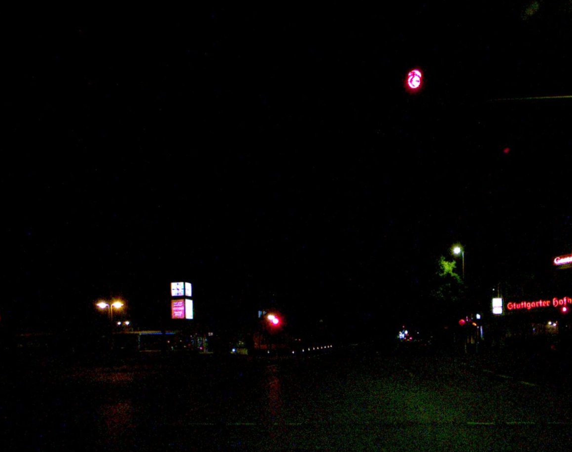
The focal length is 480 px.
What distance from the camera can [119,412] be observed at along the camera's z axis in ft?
35.2

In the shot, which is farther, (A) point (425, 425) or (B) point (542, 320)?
(B) point (542, 320)

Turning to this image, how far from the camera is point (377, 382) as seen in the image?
15095 millimetres

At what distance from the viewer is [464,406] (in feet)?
30.1

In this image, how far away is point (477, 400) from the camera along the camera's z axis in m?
9.98

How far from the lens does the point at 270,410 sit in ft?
31.8

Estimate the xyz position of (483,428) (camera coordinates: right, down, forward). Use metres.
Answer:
(3.12, 3.13, 6.86)

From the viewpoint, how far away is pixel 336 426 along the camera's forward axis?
7.56 metres

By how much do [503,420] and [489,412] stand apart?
1064mm

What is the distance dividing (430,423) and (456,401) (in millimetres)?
2928

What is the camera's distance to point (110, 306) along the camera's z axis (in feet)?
103

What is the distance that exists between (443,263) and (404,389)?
2570 cm

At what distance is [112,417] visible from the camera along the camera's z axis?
9989 mm

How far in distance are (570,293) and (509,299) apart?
5.51 metres

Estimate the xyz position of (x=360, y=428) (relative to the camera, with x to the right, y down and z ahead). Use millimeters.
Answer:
(1128, 3174, 7251)

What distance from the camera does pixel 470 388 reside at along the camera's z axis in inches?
490

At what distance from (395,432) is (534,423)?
2.48m

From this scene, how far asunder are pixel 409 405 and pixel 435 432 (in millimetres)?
3084

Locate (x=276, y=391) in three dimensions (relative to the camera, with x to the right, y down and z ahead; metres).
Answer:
(-0.34, 4.51, 13.17)
